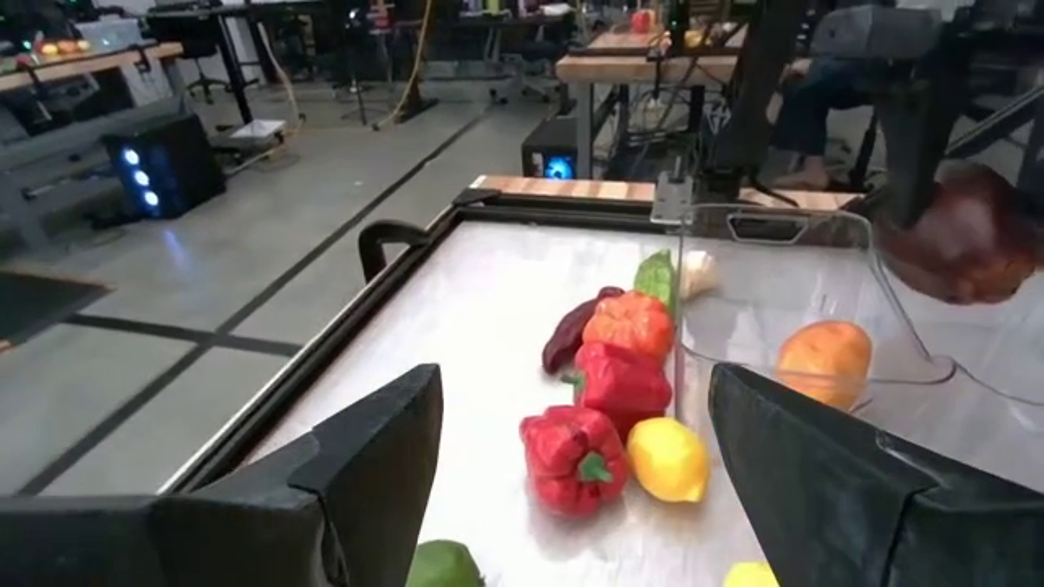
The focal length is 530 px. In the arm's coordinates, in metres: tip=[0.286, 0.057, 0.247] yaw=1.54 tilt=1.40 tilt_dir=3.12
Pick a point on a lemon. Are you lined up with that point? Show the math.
Lemon: at (669, 455)
Spot straight below the gripper: below the image
Error right in the image ≈ 0.077 m
Error up in the image ≈ 0.169 m
Image right, in the arm's axes = (cos(yaw), sin(yaw)) = (cos(1.54), sin(1.54)) = (0.031, 1.000)
Image up, in the arm's axes = (-sin(yaw), cos(yaw)) = (-1.000, 0.031)
Move = error right × image right + error up × image up = 0.077 × (0.031, 1.000) + 0.169 × (-1.000, 0.031) = (-0.167, 0.082) m
New position = tip + move = (0.286, 0.057) + (-0.167, 0.082) = (0.119, 0.139) m
Length of the move = √((-0.167)² + 0.082²) = 0.186 m
Lined up (within 0.02 m)? 0.186 ≥ 0.02, so no
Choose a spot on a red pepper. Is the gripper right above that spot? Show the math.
Red pepper: at (571, 439)
Spot straight below the gripper: below the image
Error right in the image ≈ 0.011 m
Error up in the image ≈ 0.167 m
Image right, in the arm's axes = (cos(yaw), sin(yaw)) = (cos(1.54), sin(1.54)) = (0.031, 1.000)
Image up, in the arm's axes = (-sin(yaw), cos(yaw)) = (-1.000, 0.031)
Move = error right × image right + error up × image up = 0.011 × (0.031, 1.000) + 0.167 × (-1.000, 0.031) = (-0.167, 0.016) m
New position = tip + move = (0.286, 0.057) + (-0.167, 0.016) = (0.119, 0.073) m
Length of the move = √((-0.167)² + 0.016²) = 0.168 m
Lined up (within 0.02 m)? 0.168 ≥ 0.02, so no
